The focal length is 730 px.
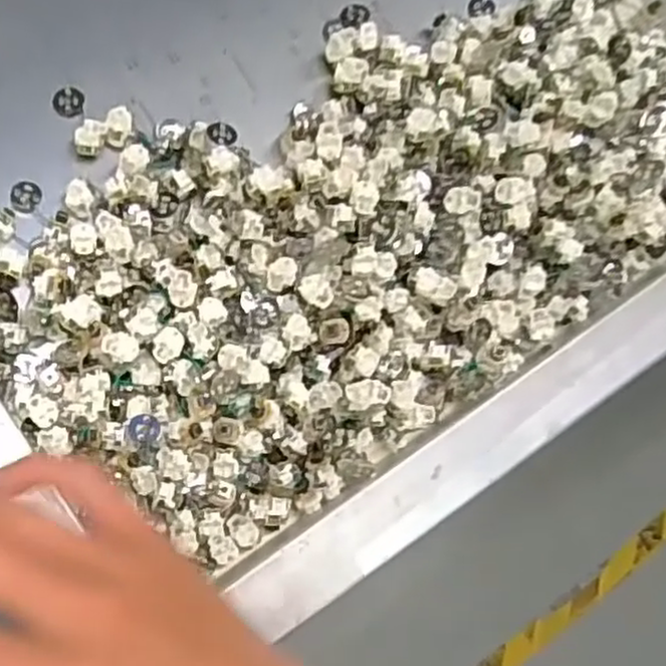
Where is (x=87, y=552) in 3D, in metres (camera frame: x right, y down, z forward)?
(-0.075, 0.067, 0.206)

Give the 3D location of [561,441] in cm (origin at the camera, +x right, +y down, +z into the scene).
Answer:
(40.0, 21.6, 146.0)

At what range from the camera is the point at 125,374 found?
1.097 ft

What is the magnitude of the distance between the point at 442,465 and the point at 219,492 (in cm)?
11.1

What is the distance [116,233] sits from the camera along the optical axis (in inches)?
13.46

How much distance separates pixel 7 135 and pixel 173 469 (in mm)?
186

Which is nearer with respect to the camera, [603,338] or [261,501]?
[261,501]

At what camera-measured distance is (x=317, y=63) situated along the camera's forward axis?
17.19 inches

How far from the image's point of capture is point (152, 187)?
14.47 inches

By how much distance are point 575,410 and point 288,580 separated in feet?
0.587

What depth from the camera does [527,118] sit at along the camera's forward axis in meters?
0.438

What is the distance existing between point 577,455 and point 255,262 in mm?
1208

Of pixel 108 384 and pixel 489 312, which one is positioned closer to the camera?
pixel 108 384

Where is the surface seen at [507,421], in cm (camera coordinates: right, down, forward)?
(8.4, 4.9, 39.8)

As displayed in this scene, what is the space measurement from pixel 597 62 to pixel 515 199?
0.092 m

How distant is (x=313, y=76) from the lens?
43.4cm

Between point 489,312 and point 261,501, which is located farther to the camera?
point 489,312

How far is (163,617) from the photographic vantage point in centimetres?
20.6

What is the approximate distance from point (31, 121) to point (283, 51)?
140 mm

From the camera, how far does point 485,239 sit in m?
0.415

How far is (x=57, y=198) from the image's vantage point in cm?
36.0
